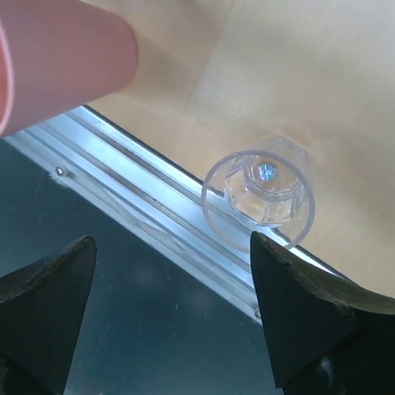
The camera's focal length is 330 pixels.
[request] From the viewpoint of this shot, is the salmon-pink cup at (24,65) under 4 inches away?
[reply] No
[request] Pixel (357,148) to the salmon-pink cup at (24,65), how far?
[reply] 7.7 inches
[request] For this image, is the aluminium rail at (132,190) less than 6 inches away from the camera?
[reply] No
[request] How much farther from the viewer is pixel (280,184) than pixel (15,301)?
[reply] 6.5 inches
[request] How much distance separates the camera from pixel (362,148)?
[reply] 8.4 inches
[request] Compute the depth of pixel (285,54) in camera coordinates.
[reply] 8.1 inches
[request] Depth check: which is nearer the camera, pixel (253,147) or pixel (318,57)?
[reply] Pixel (318,57)
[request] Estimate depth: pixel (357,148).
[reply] 8.4 inches
